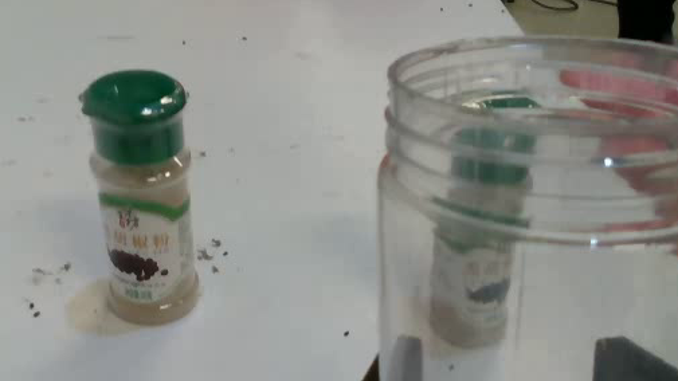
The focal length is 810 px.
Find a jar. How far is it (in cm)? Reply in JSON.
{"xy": [141, 157], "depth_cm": 30.2}
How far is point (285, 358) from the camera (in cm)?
33.5
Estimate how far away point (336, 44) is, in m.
0.586
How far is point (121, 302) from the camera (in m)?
0.346
